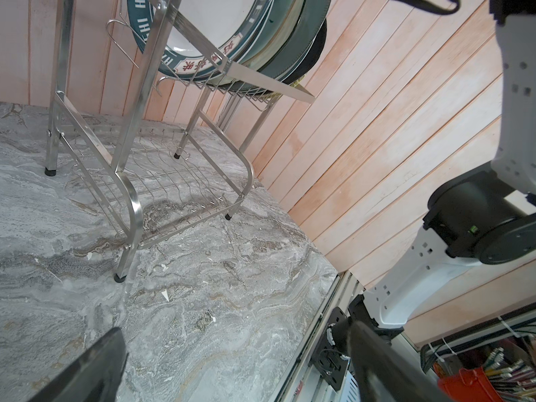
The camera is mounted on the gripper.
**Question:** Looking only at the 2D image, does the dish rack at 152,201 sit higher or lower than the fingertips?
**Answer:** In the 2D image, the dish rack at 152,201 appears higher than the fingertips.

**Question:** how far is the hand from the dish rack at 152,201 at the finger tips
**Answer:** 43.7cm, roughly.

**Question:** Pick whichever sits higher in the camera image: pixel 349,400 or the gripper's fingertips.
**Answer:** The gripper's fingertips are higher in the camera image.

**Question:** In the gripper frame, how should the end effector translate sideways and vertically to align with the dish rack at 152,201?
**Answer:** Move 18.3cm to the left and 12.3cm down.

